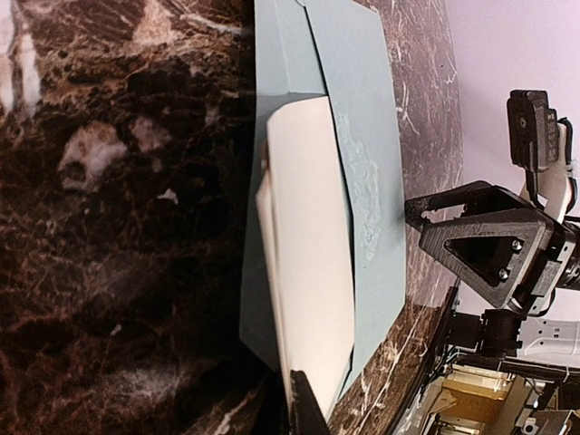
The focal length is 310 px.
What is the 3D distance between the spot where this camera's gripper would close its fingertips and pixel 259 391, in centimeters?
2.3

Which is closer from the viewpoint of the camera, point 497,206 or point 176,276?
point 176,276

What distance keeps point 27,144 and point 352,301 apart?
0.482 ft

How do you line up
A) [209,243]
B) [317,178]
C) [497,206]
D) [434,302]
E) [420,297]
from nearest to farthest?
1. [209,243]
2. [317,178]
3. [497,206]
4. [420,297]
5. [434,302]

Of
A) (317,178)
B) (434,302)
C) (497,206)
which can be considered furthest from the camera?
(434,302)

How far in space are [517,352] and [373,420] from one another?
1.049 feet

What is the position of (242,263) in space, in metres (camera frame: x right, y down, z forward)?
(-0.012, 0.014, 0.096)

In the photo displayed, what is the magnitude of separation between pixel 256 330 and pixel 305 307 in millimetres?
19

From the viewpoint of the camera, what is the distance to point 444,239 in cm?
16.8

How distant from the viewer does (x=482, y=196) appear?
20.2 centimetres

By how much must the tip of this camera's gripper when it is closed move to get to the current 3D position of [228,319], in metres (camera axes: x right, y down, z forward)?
(-0.019, -0.023, 0.000)

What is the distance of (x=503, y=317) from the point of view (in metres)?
0.414

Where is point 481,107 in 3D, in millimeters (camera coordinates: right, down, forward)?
(401, -224, 511)

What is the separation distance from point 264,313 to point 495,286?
0.500 feet

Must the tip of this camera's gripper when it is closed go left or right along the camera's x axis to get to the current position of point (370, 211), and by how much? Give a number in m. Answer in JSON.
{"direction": "right", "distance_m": 0.044}

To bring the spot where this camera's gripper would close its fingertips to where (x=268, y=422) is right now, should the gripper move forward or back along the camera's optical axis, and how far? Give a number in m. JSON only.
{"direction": "back", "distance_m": 0.029}

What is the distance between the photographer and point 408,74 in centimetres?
21.8

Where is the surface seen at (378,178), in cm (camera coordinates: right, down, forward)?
(5.4, -2.2, 16.8)

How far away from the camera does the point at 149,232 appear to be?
0.070 m

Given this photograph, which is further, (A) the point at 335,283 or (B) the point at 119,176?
(A) the point at 335,283

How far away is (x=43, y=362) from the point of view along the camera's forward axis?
0.161 feet

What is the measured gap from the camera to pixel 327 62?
0.395ft

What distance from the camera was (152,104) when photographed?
0.220 ft

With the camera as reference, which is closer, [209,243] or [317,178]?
[209,243]

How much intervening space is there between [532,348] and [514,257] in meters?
0.371

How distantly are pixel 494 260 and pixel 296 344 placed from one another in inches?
5.64

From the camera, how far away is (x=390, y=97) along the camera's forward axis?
18.0cm
